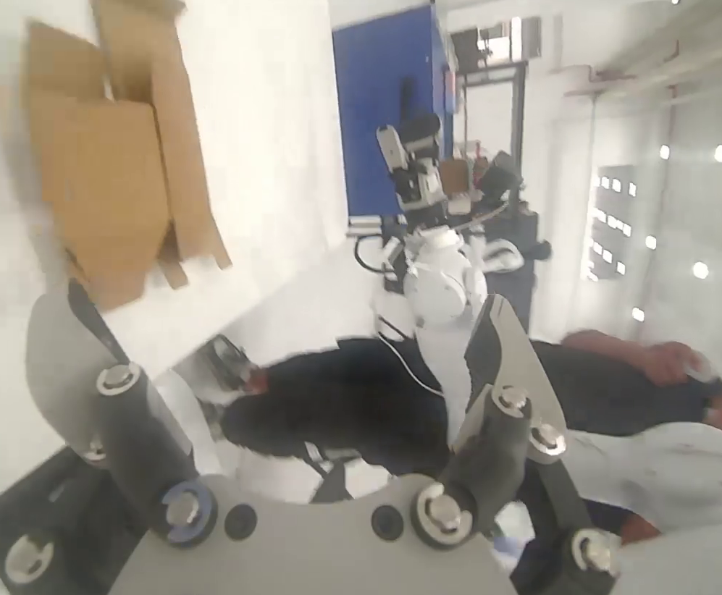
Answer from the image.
By how much does the camera's distance to the point at (294, 119) exceed its distance to the point at (126, 587)? Round it.
about 41 cm
How much larger is the depth of the point at (655, 151) than that of the point at (20, 122)? Round it.
about 568 cm
Let me know the depth of the point at (59, 412). Round it.
about 7 cm
Checking: how far is the point at (70, 59) from my camera right now? Round it.
about 17 cm
Is the point at (660, 68) in excess of 330 cm from the lens?
yes
How much is the distance from the point at (660, 68) to the point at (655, 151)? Round it.
about 128 cm
